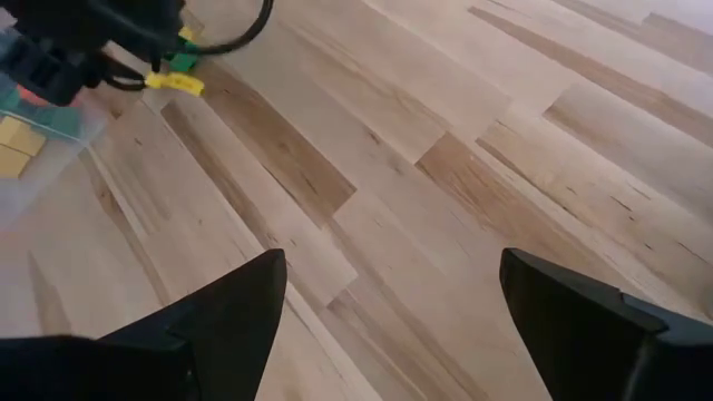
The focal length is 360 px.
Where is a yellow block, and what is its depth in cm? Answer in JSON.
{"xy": [20, 138], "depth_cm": 40.4}
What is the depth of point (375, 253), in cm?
26.9
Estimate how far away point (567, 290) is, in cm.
7.7
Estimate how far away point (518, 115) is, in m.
0.273
